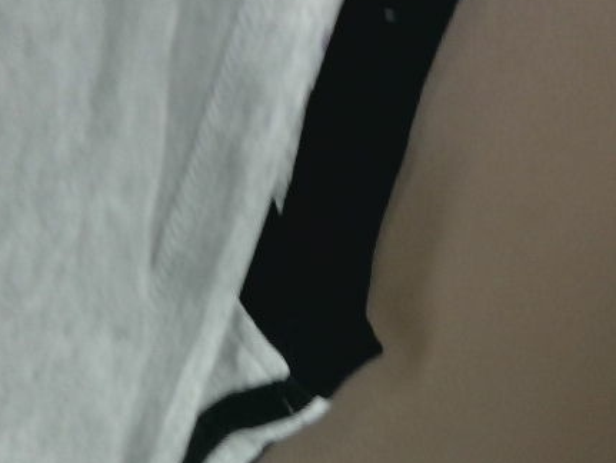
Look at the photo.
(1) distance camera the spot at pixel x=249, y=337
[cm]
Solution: 17.7 cm
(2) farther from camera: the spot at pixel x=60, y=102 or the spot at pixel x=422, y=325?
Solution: the spot at pixel x=422, y=325
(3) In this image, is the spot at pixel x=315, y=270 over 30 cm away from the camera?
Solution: no
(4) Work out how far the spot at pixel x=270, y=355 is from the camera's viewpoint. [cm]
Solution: 17.7 cm
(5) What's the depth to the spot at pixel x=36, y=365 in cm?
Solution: 16.6 cm
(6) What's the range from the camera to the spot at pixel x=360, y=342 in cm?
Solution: 18.3 cm
